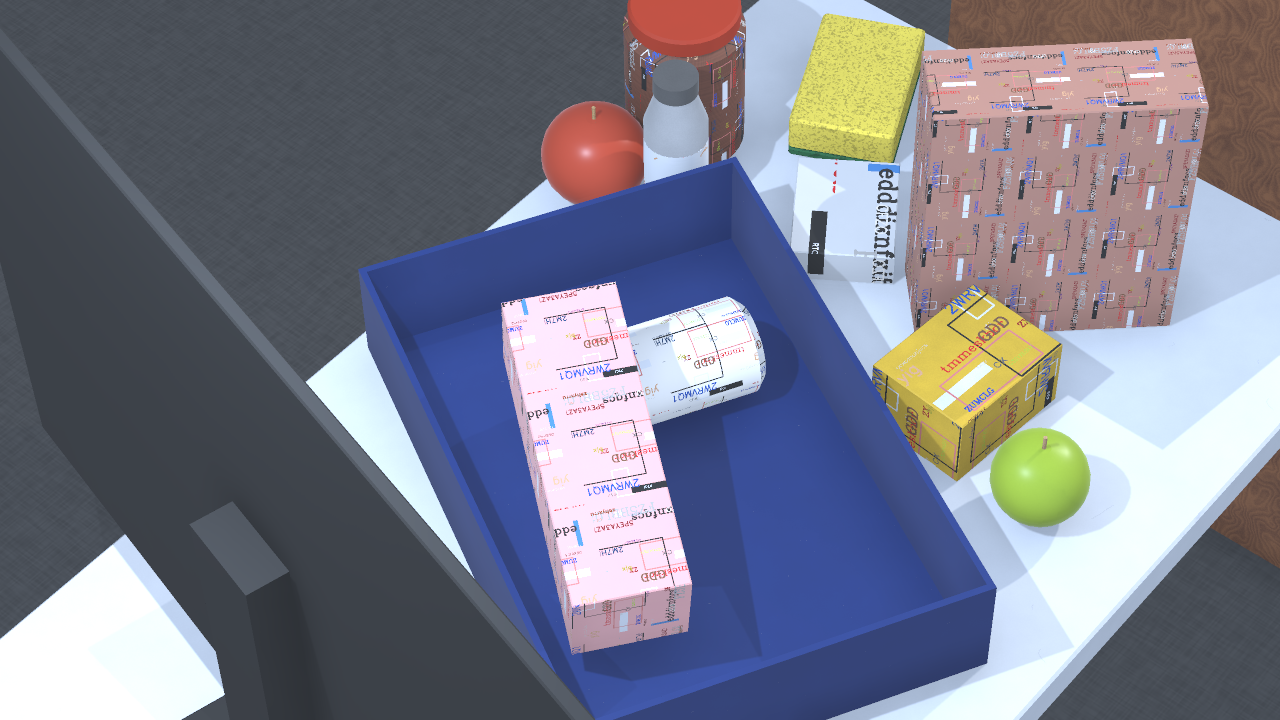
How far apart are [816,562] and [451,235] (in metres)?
1.142

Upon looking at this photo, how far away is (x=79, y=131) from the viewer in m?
1.435

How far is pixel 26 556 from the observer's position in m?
2.638

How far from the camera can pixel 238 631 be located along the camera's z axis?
1505 mm

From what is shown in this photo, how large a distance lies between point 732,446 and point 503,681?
0.630 m

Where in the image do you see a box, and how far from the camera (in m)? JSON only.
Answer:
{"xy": [968, 380], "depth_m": 1.841}

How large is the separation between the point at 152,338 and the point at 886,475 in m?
0.528

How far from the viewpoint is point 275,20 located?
10.159 ft

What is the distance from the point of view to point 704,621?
5.857 ft

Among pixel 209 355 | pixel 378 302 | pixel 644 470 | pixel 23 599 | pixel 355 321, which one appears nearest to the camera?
pixel 209 355

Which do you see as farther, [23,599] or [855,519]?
[23,599]

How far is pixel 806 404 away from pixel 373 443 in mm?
277

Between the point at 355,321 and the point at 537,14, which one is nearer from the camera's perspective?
the point at 355,321

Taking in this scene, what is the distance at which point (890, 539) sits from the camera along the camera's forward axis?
1.824m

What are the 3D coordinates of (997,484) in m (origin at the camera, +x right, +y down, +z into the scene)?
(0.218, 0.076, 1.810)

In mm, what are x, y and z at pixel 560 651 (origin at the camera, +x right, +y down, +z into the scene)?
(-47, 174, 1772)

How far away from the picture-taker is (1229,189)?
235.9cm

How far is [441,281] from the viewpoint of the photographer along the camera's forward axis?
1.913 m
